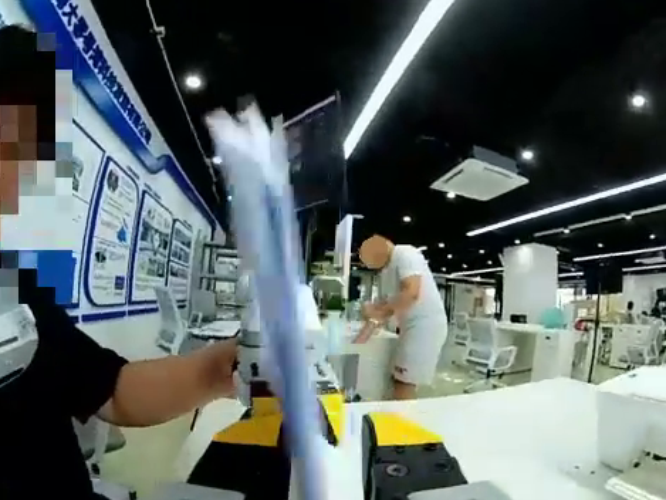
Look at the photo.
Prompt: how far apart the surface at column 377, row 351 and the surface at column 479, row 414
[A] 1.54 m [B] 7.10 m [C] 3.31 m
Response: A

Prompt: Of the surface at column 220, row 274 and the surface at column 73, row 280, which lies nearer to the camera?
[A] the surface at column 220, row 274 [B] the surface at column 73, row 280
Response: B

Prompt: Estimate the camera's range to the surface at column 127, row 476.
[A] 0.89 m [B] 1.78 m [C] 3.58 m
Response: A

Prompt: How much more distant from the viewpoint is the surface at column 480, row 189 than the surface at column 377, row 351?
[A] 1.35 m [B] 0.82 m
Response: A

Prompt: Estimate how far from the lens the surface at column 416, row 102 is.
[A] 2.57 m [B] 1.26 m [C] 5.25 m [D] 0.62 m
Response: A

